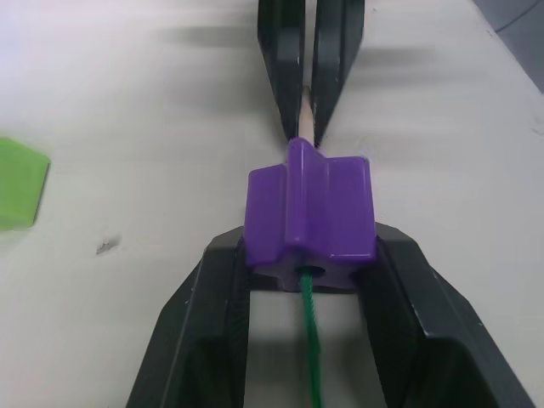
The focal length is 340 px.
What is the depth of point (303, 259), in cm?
7.4
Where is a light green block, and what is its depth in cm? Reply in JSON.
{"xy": [23, 167], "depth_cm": 11.5}
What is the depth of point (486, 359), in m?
0.06
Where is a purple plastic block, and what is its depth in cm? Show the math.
Position in the image: (308, 212)
Edge pixels: (245, 216), (372, 210)
Size in the image = √((372 - 245)² + (216 - 210)²) = 127 px
Physical size ≈ 3.0 cm
Depth = focal length · physical size / size in the image = 340 · 3.0 / 127 = 8.0 cm
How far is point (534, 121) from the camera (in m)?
0.12
